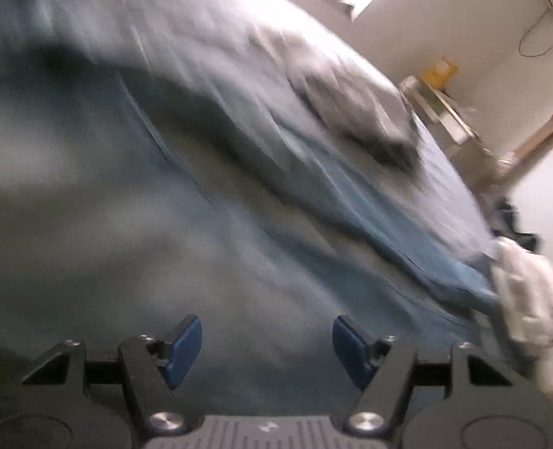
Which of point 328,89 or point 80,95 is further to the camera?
point 328,89

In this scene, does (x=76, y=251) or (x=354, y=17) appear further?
(x=354, y=17)

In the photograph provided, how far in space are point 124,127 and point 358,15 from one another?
7.546 ft

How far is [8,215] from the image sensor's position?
6.19 inches

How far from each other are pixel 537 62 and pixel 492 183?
1.21 meters

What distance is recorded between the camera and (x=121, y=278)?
0.637 ft

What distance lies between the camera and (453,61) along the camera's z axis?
2155 millimetres

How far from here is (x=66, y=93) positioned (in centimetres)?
23.1

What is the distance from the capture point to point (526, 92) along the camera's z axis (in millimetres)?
1887

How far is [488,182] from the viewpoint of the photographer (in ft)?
6.31

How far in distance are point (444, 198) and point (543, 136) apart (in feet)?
5.23

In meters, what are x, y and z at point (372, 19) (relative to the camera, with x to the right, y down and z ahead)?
(0.674, -1.452, 1.979)

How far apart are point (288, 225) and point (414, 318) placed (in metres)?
0.19

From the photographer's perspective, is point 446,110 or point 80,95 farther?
point 446,110

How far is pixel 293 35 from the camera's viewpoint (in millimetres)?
695

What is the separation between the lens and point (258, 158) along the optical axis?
0.33 m

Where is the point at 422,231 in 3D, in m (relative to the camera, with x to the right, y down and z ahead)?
(0.255, 0.010, 0.548)
